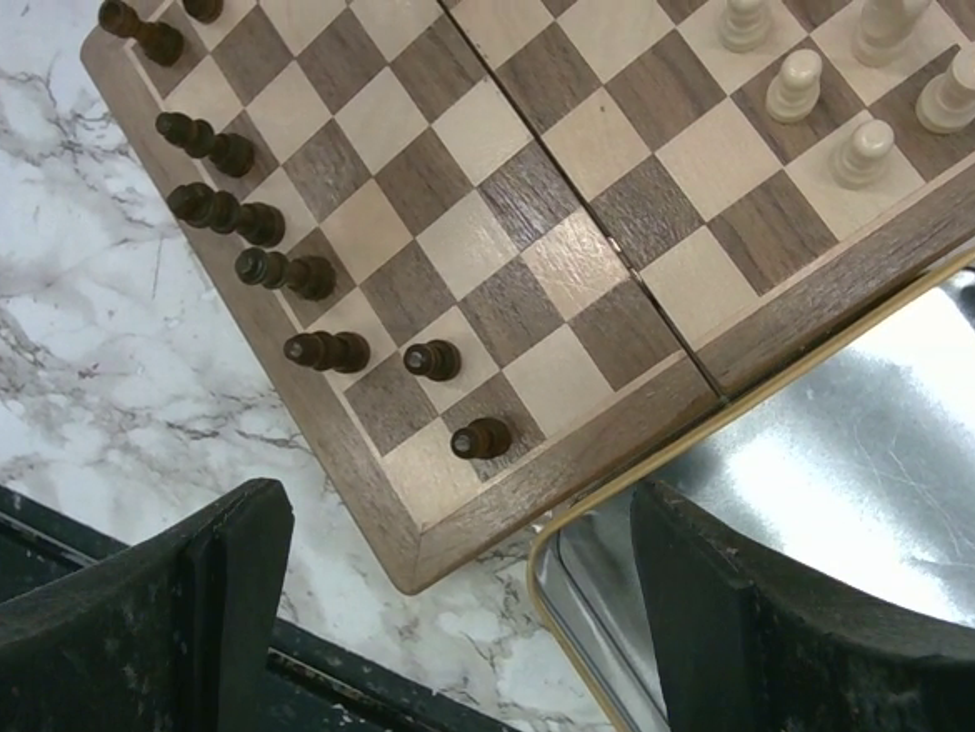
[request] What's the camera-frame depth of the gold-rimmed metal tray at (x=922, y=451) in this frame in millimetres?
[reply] 244 mm
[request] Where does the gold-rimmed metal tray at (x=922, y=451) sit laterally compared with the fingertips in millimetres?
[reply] Right by 155 mm
